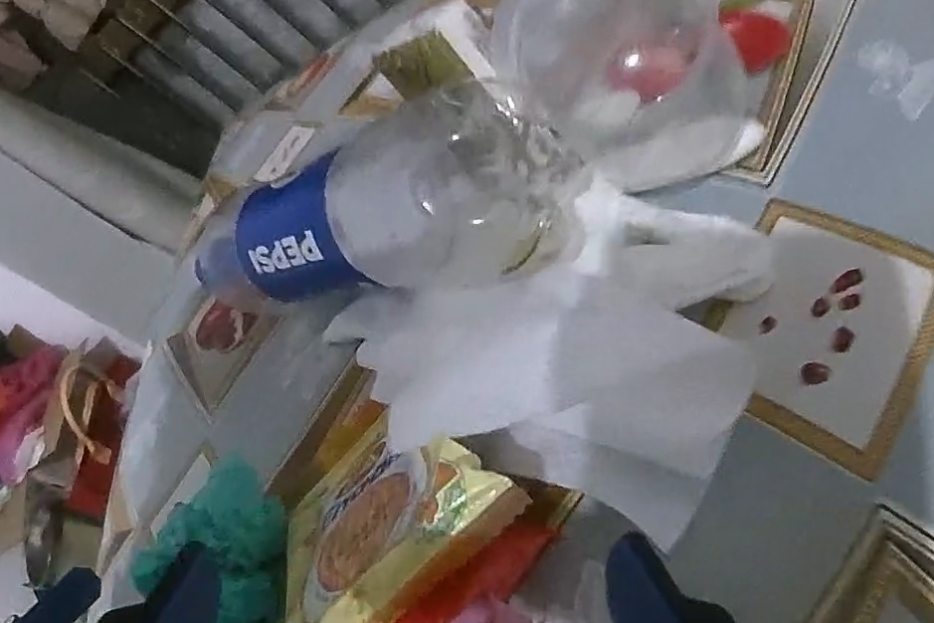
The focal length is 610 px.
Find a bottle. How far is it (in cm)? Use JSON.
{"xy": [455, 190], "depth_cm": 18.1}
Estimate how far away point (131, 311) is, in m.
1.326
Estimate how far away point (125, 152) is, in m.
1.404
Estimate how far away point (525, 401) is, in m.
0.138
